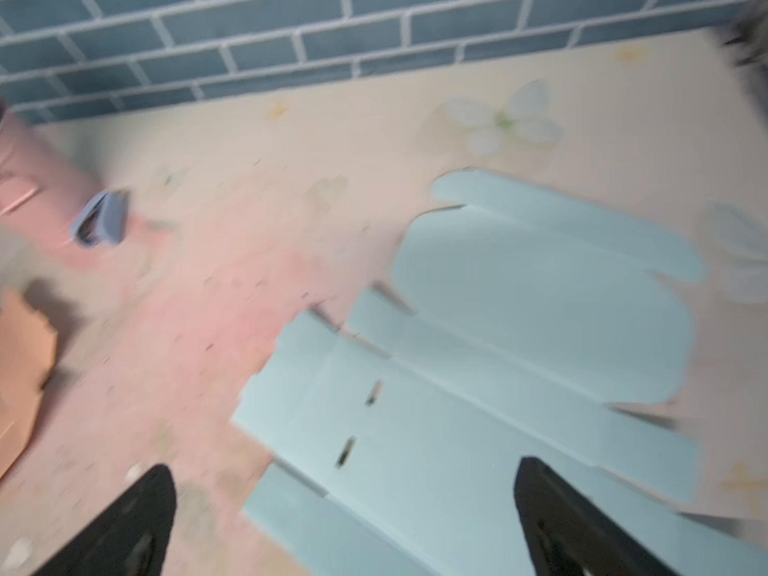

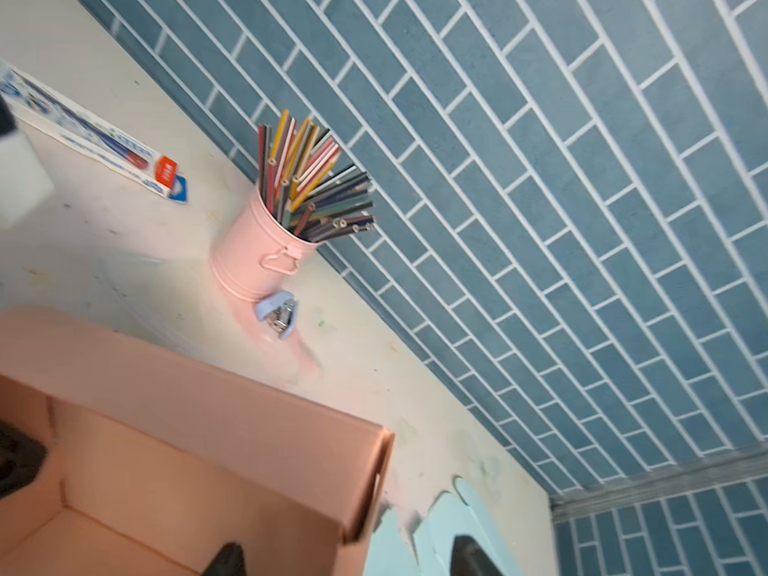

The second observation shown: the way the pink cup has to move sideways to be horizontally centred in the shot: right.
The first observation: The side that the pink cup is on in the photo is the left.
